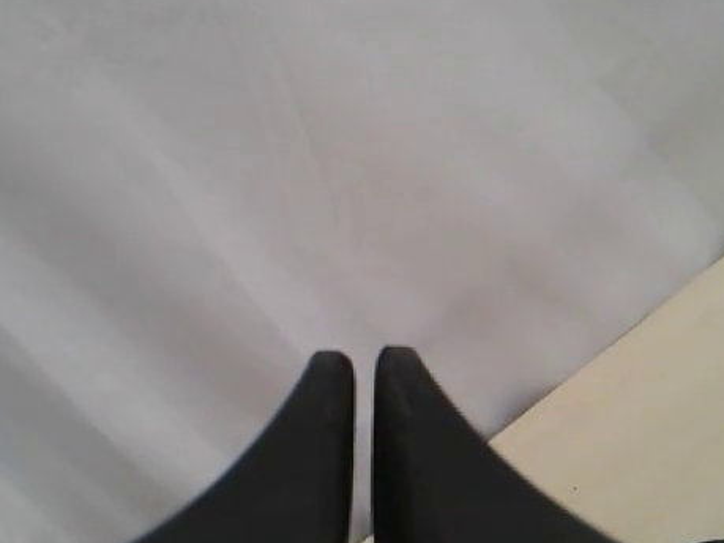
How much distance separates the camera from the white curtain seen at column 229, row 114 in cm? 58.2
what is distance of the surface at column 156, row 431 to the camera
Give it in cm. 71.1
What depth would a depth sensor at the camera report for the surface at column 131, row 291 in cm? 64.7
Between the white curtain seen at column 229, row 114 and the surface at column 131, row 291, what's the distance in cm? 17.6
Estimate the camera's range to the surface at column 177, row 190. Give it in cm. 60.9
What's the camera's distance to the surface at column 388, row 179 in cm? 61.2
